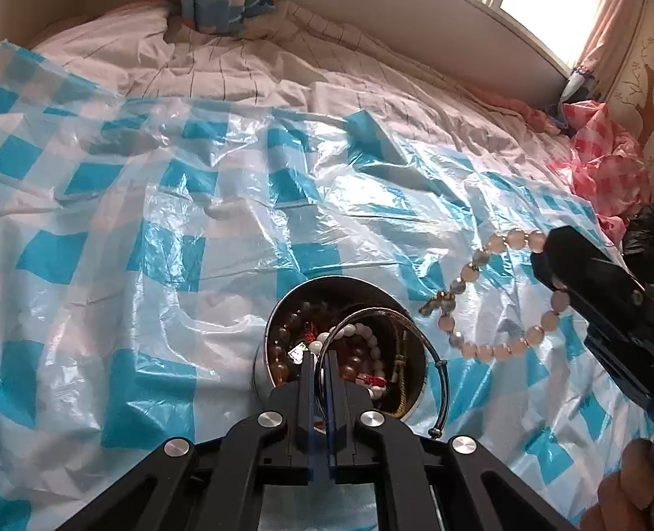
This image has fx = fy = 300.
Quick one: depth of the spot at pixel (189, 334) (centimeters)?
Answer: 16.4cm
Of the two, the blue-checked plastic sheet @ (121, 240) and the spot at pixel (344, 159), which is closest to the camera?
Answer: the blue-checked plastic sheet @ (121, 240)
